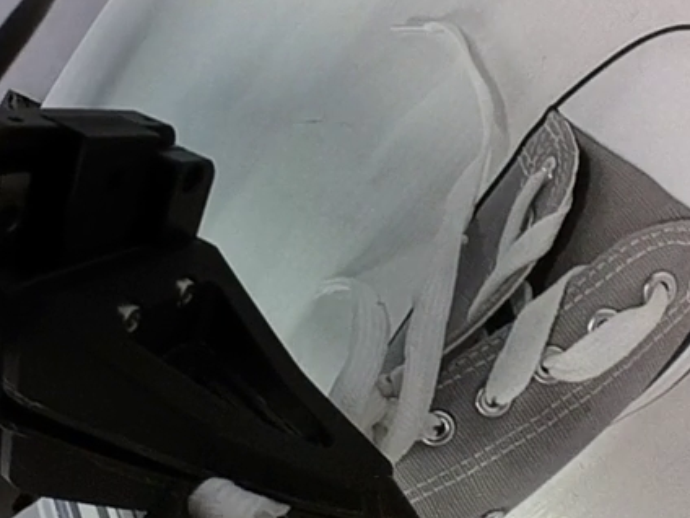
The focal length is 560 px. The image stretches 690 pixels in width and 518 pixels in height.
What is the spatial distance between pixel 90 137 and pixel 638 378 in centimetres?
13.9

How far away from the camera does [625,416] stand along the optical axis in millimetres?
160

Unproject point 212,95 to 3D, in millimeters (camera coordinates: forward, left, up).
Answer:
(327, 81, 100)

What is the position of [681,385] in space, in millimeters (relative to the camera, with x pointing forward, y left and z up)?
(152, -105, -40)

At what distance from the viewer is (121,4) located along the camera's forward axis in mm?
459

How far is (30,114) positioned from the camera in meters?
0.098

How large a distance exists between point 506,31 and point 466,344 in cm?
14.2

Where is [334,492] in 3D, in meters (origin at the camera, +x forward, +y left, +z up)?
(0.103, 0.001, -0.045)

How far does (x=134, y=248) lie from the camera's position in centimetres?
12.9

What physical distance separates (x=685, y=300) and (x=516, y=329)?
4.5 centimetres

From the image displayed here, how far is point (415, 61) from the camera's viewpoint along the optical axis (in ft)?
0.789

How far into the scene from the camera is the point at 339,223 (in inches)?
9.68

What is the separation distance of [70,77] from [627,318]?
1.744 ft

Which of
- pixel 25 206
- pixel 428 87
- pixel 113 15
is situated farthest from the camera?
pixel 113 15

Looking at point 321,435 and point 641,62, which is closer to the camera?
point 321,435

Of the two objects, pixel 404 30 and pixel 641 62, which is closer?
pixel 641 62

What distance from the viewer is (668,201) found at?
126mm

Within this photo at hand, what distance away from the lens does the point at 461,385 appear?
139 millimetres

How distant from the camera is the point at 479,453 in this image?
135 mm

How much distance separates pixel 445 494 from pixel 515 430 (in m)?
0.024

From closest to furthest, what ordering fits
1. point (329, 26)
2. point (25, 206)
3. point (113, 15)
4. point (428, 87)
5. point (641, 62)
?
point (25, 206)
point (641, 62)
point (428, 87)
point (329, 26)
point (113, 15)

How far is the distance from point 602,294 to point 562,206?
2.7 cm

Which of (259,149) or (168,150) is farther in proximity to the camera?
(259,149)
